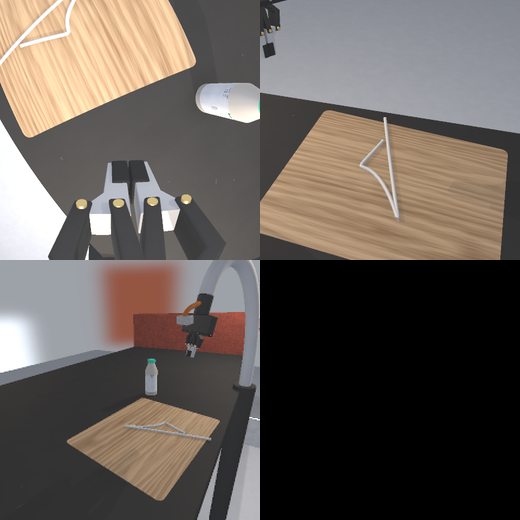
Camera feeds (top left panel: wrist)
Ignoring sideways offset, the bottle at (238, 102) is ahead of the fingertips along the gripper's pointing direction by 9.3 centimeters.
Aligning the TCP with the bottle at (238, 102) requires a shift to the right.
